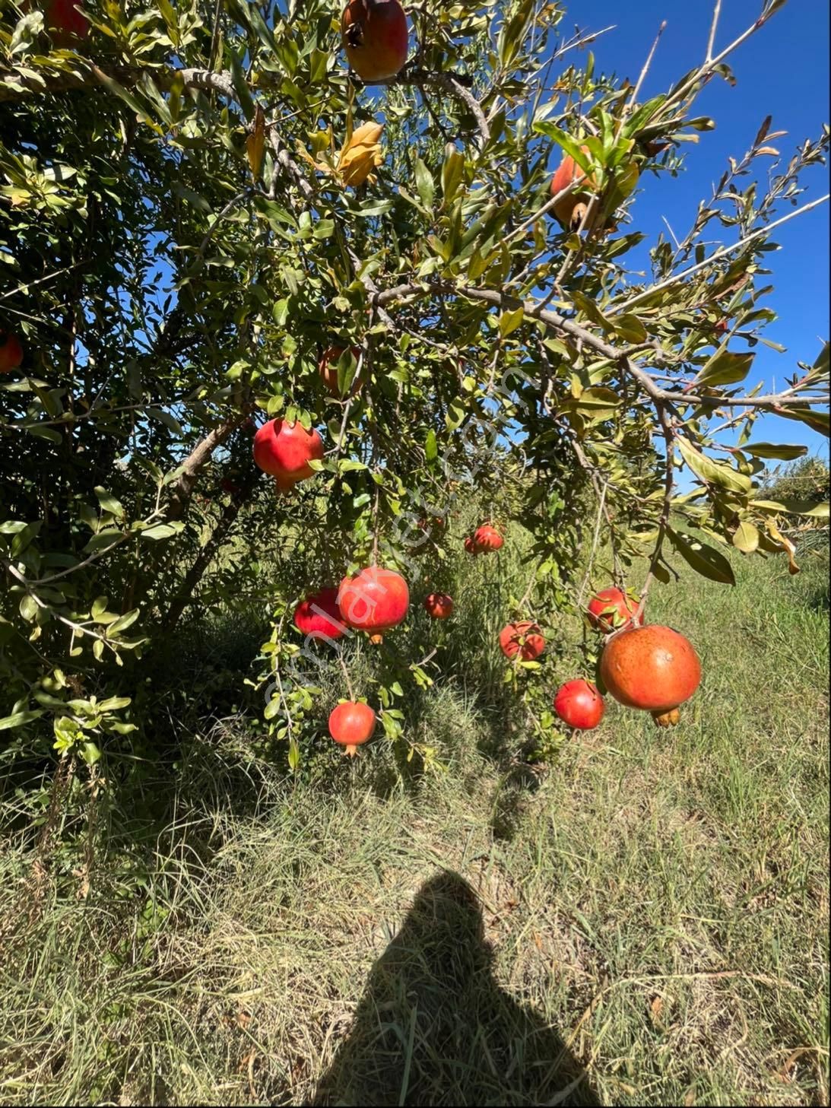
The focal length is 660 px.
Q1. Who's farther from the camera here, the large red pomegranate near <651, 671> or the green leaf near <712, 469>?
1) the large red pomegranate 2) the green leaf
A1. 1

Q2. Distance, the large red pomegranate near <651, 671> to the green leaf near <712, 469>?
1) 9.5 centimetres 2) 39.6 centimetres 3) 4.7 centimetres 4) 19.4 centimetres
A2. 4

Q3. What's the camera depth reading for point <379, 18>?
1) 109.5 centimetres 2) 61.9 centimetres
A3. 2

Q4. how much further back is point <321, 200> compared to the bare branch near <664, 506>
1) 24.6 centimetres 2) 14.9 centimetres 3) 5.4 centimetres 4) 9.0 centimetres
A4. 2

